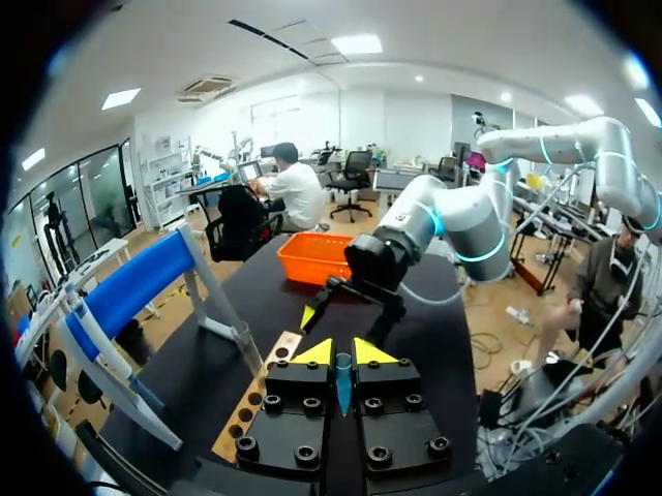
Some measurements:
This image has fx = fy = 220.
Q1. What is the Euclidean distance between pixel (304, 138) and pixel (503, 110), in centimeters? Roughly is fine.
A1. 504 centimeters

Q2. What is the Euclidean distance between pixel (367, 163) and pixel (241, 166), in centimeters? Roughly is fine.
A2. 176 centimeters

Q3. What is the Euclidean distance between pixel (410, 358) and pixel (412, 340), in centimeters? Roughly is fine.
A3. 5 centimeters

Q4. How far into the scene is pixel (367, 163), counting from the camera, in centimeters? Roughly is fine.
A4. The depth is 294 centimeters.

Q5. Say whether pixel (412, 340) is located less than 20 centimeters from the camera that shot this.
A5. no

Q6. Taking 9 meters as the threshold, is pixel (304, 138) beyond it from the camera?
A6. no

